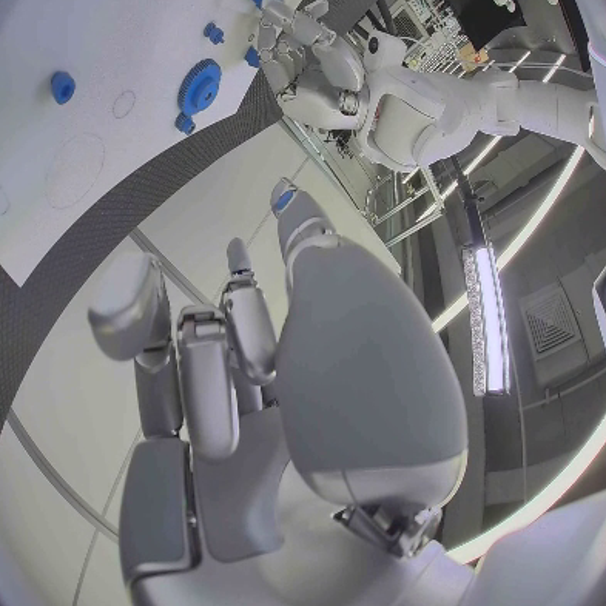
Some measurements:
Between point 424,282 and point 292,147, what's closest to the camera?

point 292,147

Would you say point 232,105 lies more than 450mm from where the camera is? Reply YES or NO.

NO

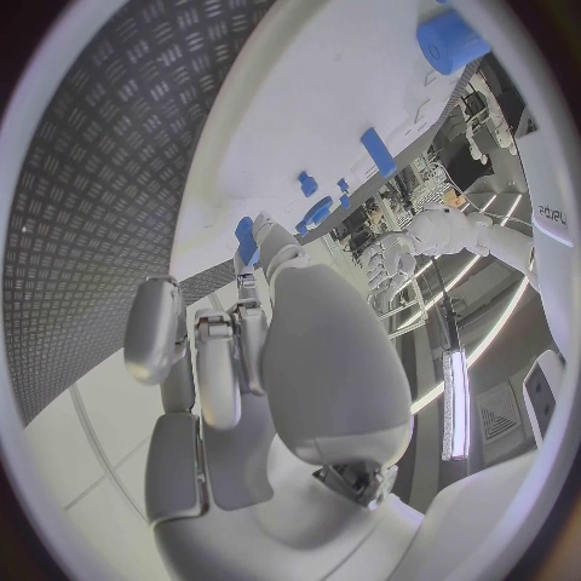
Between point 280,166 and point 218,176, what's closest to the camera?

point 218,176

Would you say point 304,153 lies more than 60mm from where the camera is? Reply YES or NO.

YES

